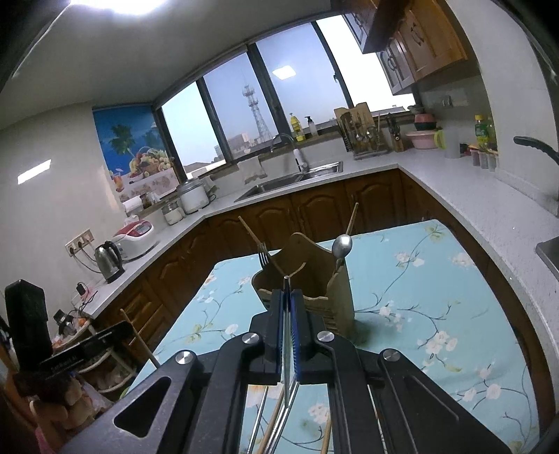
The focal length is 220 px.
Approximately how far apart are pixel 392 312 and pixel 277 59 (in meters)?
2.178

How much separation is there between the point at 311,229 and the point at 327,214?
0.508ft

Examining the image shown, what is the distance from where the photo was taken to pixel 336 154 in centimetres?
164.5

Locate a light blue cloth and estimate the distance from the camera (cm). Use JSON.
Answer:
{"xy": [437, 314], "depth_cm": 29.1}

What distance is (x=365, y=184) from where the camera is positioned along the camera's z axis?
1198mm

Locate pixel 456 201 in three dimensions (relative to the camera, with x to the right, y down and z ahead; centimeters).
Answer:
(51.0, -11.3, 48.2)

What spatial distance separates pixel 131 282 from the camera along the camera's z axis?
0.948 meters

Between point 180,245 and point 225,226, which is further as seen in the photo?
point 225,226

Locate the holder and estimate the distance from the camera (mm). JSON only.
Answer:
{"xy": [314, 279], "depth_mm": 362}

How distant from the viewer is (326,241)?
2.183 ft

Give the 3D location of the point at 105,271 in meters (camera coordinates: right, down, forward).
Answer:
(-1.066, 0.187, 0.950)

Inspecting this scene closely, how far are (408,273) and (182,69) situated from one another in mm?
2490

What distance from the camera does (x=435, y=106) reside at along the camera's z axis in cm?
111.3

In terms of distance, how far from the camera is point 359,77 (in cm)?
139.5

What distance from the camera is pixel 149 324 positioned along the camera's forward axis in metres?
0.983

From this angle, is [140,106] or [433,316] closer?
[433,316]

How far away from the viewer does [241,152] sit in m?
2.032

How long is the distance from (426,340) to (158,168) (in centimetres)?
252.5

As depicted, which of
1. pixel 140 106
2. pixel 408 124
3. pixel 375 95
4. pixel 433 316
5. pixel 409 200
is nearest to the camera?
pixel 433 316
